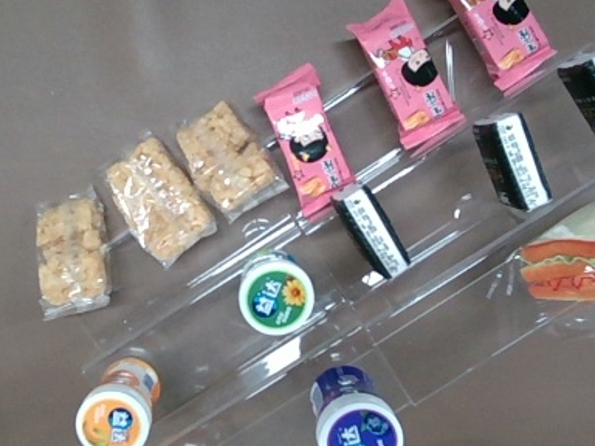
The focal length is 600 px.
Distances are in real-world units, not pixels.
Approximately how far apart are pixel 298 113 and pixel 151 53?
167 millimetres

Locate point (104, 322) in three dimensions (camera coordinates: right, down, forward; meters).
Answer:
(-0.197, 0.102, 0.593)

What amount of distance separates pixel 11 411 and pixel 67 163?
26.6 centimetres

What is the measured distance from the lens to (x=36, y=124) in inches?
22.62

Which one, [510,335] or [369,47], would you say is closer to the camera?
[369,47]

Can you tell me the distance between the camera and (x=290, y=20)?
0.585 m

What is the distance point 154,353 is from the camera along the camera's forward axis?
1.963 feet

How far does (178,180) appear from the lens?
546 millimetres

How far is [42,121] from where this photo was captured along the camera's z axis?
57.5 centimetres

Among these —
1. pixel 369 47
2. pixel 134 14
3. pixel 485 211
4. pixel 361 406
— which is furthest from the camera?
pixel 485 211

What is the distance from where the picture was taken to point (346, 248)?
23.78 inches

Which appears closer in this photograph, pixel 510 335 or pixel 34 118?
pixel 34 118

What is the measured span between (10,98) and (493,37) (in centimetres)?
45.3

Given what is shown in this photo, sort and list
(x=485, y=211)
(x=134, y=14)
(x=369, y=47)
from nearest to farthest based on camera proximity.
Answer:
(x=369, y=47)
(x=134, y=14)
(x=485, y=211)

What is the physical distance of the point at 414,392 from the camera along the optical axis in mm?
620

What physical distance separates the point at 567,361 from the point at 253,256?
0.344 meters

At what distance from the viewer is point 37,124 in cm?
57.5

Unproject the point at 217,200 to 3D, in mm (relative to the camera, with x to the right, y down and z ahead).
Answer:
(-73, -20, 540)

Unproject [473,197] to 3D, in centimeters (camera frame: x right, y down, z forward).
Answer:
(17.4, -2.5, 60.9)

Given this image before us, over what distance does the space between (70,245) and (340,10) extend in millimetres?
342

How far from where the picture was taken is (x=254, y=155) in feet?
1.780

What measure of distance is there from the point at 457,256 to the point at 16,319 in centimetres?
45.4

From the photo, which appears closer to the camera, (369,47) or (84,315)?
(369,47)
